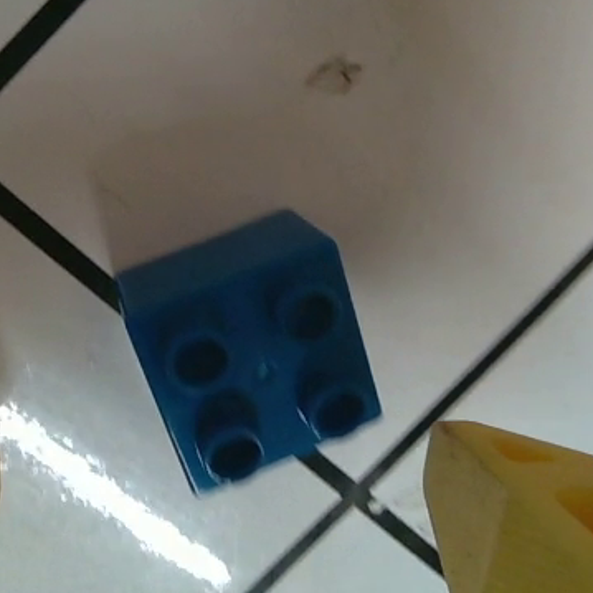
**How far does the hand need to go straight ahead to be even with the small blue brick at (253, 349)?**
6mm

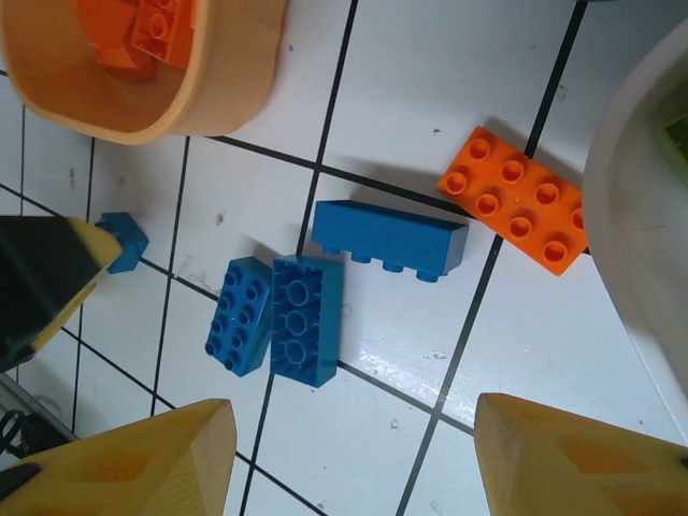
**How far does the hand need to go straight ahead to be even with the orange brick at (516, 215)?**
96mm

